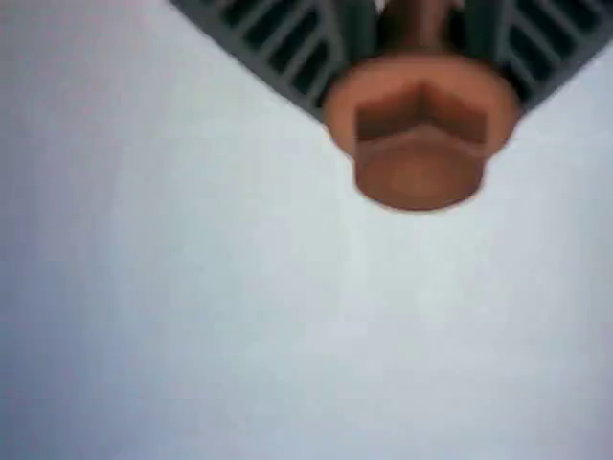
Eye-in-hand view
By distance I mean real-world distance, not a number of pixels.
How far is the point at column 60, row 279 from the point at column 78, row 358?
roughly 47 mm

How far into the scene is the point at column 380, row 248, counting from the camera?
roughly 208 mm

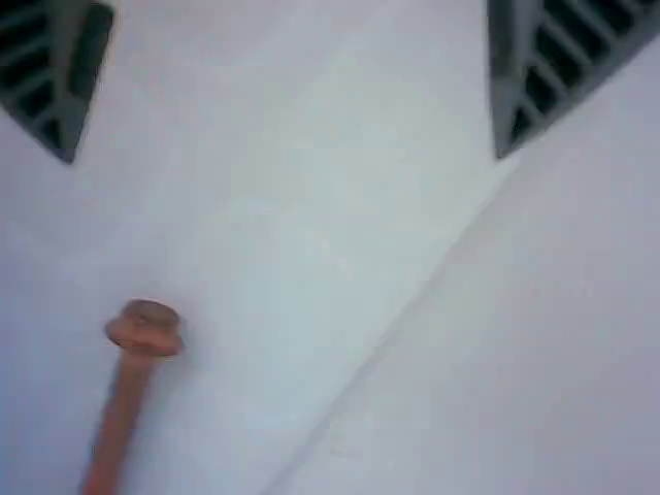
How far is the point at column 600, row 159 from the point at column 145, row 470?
roughly 312 mm

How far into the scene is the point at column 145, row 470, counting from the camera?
roughly 252 mm

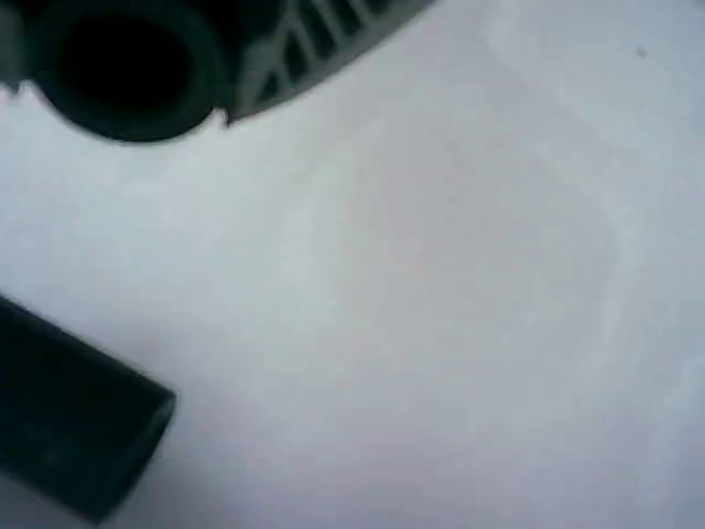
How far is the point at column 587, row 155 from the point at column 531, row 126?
roughly 22 mm

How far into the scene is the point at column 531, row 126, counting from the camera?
roughly 166 mm

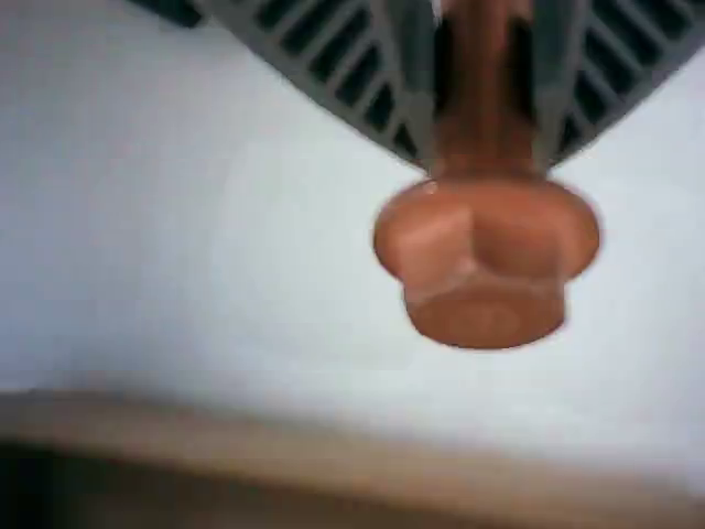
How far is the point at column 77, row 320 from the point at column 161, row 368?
roughly 41 mm

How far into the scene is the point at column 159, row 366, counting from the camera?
roughly 225 mm

